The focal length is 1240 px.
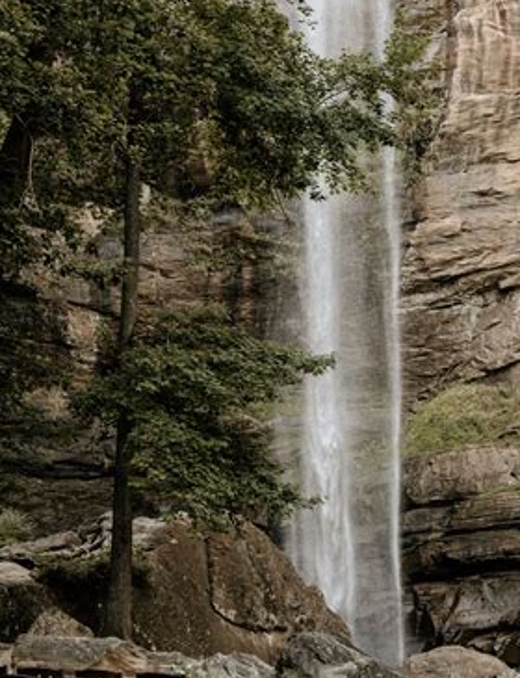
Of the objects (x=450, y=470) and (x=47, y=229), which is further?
(x=450, y=470)

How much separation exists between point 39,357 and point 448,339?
532 inches

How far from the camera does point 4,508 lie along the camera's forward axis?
2873 centimetres

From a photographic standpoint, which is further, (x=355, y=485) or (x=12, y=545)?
(x=355, y=485)

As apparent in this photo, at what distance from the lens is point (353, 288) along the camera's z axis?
33.8 meters

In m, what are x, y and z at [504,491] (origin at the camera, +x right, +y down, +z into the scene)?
(5.60, 3.49, 28.11)

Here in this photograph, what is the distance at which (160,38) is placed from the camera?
18017 millimetres

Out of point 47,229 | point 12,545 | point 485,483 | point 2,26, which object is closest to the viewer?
point 2,26

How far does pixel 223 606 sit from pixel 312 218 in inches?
634

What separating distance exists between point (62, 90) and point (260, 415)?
15541mm

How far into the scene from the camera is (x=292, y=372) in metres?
19.8

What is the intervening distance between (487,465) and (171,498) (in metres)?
12.4

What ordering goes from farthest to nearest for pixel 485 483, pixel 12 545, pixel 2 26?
pixel 485 483 → pixel 12 545 → pixel 2 26

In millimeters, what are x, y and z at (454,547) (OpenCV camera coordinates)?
(4416, 4734, 27880)

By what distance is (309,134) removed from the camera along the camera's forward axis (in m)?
19.6

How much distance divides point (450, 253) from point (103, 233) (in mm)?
12164

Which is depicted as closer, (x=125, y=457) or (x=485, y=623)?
(x=125, y=457)

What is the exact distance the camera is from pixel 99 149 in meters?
18.2

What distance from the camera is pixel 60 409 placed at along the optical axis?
31077mm

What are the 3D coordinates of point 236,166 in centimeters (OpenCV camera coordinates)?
(-38, -288, 2077)

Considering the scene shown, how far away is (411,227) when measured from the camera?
33725 millimetres

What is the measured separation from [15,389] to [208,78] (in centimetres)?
663

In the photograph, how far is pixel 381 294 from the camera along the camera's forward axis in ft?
110
